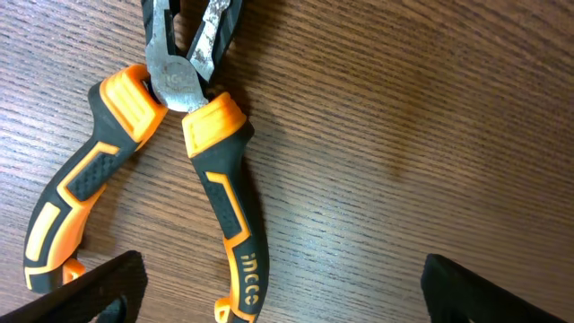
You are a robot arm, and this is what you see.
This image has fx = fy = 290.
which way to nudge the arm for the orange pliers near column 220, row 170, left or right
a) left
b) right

a

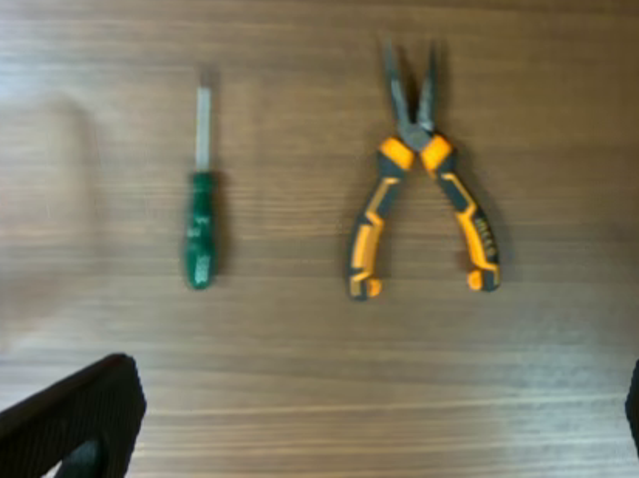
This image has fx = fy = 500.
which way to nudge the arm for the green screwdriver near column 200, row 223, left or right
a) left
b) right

a

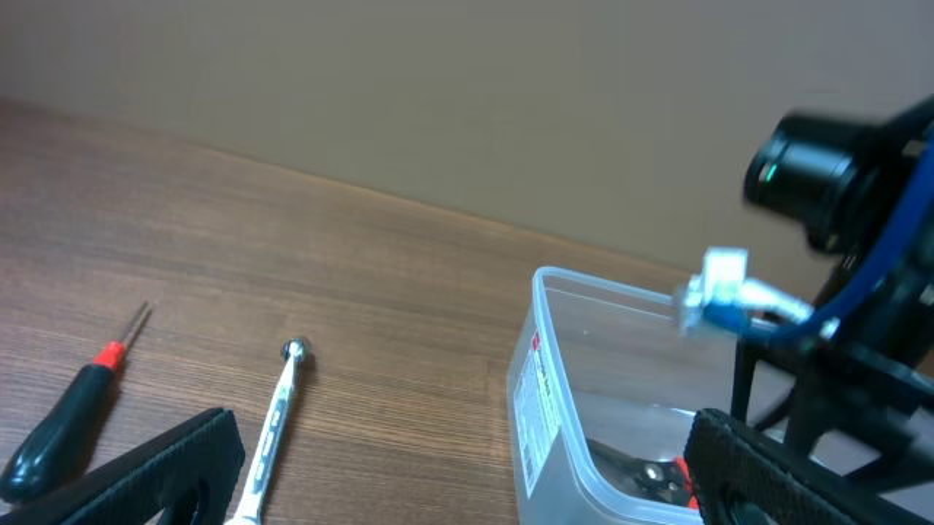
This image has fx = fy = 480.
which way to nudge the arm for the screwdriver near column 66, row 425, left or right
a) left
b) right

a

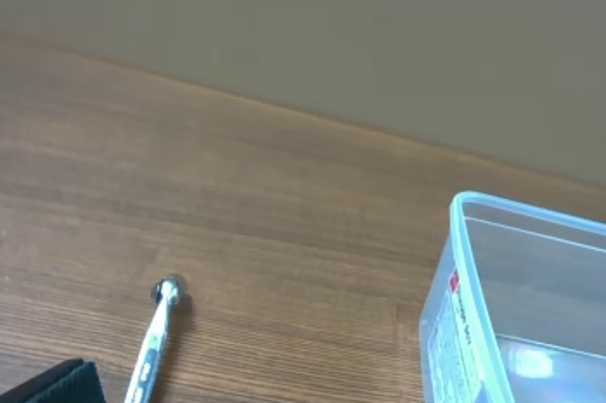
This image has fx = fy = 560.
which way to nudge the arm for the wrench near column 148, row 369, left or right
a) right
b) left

b

